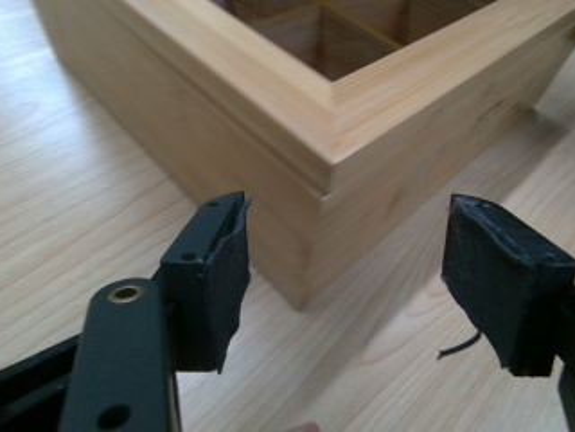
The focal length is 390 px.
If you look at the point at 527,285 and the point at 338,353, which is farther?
the point at 338,353

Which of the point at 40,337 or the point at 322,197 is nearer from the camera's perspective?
the point at 322,197

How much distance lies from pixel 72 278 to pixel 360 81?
0.138 meters

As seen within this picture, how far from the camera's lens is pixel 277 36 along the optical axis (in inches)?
7.45

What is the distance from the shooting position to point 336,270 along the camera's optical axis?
0.166 m

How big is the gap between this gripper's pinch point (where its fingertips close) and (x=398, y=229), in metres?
0.090

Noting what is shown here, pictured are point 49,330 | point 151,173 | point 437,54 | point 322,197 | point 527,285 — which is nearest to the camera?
point 527,285

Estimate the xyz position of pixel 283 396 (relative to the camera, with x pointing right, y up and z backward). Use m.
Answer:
(-0.002, -0.067, -0.144)

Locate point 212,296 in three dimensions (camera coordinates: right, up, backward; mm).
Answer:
(-14, -15, -75)

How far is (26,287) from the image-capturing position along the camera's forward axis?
16.2cm

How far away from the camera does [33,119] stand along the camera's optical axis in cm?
21.8

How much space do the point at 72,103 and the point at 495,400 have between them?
25.8 cm

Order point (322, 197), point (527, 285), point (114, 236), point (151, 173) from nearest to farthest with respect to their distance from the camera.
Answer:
point (527, 285)
point (322, 197)
point (114, 236)
point (151, 173)

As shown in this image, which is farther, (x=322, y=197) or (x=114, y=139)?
(x=114, y=139)

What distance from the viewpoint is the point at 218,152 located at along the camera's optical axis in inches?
5.66

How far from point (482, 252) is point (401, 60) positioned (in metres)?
0.075

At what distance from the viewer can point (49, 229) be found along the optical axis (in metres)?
0.178

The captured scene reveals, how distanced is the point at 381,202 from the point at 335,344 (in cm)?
6.0

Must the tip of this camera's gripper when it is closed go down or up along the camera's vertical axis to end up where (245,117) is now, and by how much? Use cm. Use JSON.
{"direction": "up", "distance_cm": 3.1}

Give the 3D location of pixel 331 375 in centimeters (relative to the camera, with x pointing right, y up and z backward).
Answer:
(1.7, -6.1, -14.9)

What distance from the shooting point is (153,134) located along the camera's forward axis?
187mm

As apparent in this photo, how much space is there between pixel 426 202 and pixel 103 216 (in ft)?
0.524

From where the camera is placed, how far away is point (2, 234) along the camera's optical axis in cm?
17.5

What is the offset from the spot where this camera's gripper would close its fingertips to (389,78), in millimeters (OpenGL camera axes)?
(16, 45, -11)

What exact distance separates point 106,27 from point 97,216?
0.267ft

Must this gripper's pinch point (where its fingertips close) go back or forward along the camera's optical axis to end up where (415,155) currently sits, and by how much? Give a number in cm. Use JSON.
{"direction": "forward", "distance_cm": 2.8}

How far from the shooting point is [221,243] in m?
0.080
